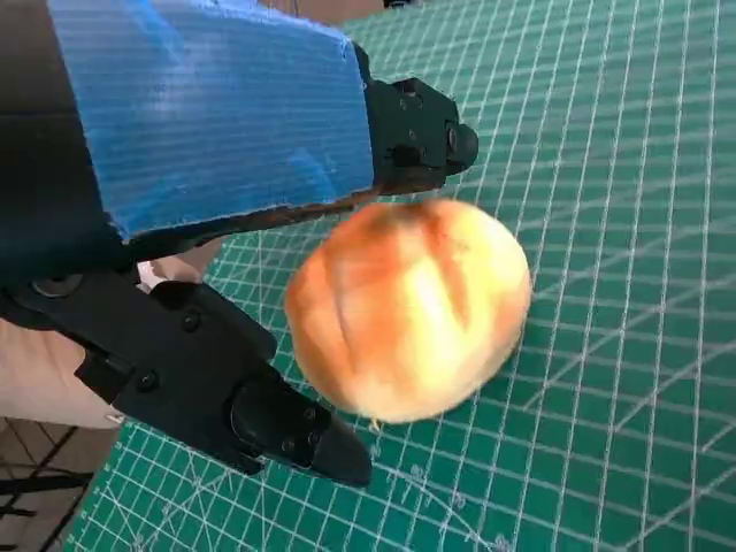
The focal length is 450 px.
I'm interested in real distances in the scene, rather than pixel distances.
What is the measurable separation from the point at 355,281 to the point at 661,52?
171mm

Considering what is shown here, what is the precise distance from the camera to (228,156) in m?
0.063

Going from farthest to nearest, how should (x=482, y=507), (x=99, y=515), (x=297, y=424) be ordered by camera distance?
(x=99, y=515), (x=482, y=507), (x=297, y=424)

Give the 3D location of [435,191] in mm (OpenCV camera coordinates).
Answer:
(31, -39, 203)

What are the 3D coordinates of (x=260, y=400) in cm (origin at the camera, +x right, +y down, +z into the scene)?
(-2.1, 2.4, 8.9)

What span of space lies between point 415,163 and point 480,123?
12.2 centimetres

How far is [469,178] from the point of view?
0.199 metres

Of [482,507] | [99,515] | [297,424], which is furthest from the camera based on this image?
[99,515]

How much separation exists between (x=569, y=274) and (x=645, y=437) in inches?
2.24

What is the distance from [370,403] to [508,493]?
4.9 centimetres

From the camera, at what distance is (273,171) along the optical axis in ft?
0.225

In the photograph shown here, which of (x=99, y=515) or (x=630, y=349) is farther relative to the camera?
(x=99, y=515)

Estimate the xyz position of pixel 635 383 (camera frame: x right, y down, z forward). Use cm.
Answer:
(7.9, 3.1, 13.1)

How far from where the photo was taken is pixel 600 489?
0.400 feet

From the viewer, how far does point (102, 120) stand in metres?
0.053

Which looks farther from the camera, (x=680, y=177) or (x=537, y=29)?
(x=537, y=29)

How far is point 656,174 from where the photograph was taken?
0.162 metres

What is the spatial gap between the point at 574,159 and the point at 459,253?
89mm

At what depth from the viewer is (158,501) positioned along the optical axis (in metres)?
0.181

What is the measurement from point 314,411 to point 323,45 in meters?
0.072

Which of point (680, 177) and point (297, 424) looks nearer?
point (297, 424)

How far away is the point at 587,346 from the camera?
142 mm

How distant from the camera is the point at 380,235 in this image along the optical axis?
0.441ft
